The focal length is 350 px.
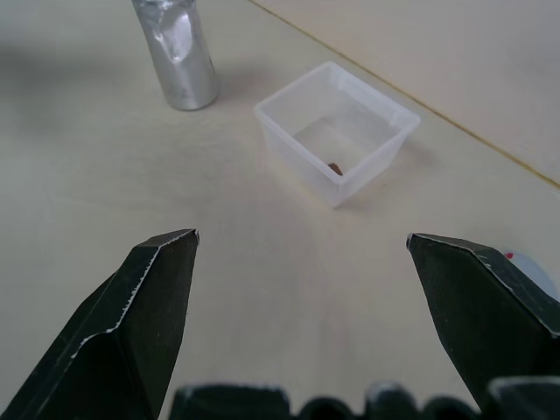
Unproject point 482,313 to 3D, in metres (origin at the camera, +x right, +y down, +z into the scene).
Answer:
(0.043, 0.021, 0.070)

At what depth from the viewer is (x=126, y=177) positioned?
27.9 centimetres

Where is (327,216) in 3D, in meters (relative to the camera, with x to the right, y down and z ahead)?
(0.040, 0.005, 0.253)

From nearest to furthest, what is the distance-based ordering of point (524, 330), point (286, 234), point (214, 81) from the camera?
point (524, 330), point (286, 234), point (214, 81)

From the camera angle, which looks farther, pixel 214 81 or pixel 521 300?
pixel 214 81

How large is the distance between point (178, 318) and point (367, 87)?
0.760ft

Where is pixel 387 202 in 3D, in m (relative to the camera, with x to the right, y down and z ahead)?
(0.085, -0.005, 0.257)

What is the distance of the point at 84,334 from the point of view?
0.188 feet

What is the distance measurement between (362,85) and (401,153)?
0.064 metres

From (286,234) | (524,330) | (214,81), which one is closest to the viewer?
(524,330)

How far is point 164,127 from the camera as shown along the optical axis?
311mm

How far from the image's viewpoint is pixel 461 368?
0.253ft

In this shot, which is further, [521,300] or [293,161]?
[293,161]

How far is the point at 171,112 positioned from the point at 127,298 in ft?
0.946

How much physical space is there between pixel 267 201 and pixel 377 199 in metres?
0.083

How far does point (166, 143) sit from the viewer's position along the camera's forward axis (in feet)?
0.982

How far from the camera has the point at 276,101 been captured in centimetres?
26.4

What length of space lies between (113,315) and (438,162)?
0.275 metres

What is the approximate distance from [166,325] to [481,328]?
0.218 feet

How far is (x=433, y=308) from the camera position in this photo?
0.090m

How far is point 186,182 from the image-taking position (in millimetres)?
275

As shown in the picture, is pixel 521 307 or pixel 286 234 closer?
pixel 521 307

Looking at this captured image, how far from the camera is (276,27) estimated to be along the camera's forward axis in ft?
1.293
